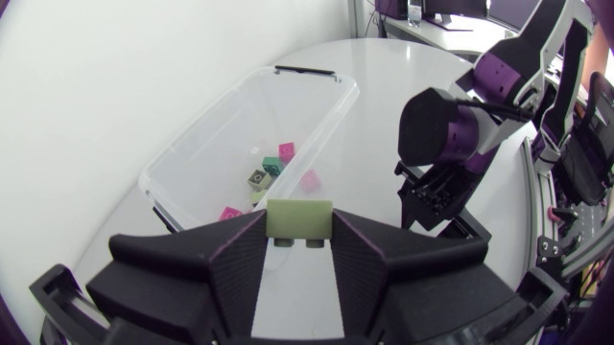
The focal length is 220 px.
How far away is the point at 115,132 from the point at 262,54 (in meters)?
0.579

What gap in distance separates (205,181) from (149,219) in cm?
23.2

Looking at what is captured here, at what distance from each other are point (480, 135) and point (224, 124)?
33.7 cm

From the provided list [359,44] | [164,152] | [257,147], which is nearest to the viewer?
[164,152]

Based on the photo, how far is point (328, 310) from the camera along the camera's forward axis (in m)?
0.243

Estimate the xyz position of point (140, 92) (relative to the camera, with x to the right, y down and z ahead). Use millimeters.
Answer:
(-404, -164, 434)

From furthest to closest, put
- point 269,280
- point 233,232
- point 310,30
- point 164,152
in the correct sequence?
point 310,30, point 269,280, point 164,152, point 233,232

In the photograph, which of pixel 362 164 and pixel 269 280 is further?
pixel 362 164

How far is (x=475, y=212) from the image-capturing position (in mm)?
281

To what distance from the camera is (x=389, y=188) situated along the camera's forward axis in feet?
1.163

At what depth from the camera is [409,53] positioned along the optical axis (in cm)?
70.5

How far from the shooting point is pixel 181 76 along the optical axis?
523 mm

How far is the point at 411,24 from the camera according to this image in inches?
37.05

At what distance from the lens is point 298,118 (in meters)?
0.390

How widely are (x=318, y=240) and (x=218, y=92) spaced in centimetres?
66.5

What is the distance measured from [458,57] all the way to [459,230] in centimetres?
82.5

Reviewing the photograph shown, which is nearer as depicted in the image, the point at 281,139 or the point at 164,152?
the point at 164,152

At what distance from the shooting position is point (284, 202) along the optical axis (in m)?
0.099

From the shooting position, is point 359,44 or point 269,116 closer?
point 269,116

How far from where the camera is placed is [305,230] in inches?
3.75

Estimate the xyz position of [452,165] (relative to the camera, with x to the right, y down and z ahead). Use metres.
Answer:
(0.150, 0.009, 0.173)

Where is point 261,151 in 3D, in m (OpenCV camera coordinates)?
(-0.070, -0.008, 0.413)

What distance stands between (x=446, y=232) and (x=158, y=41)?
69.9 cm
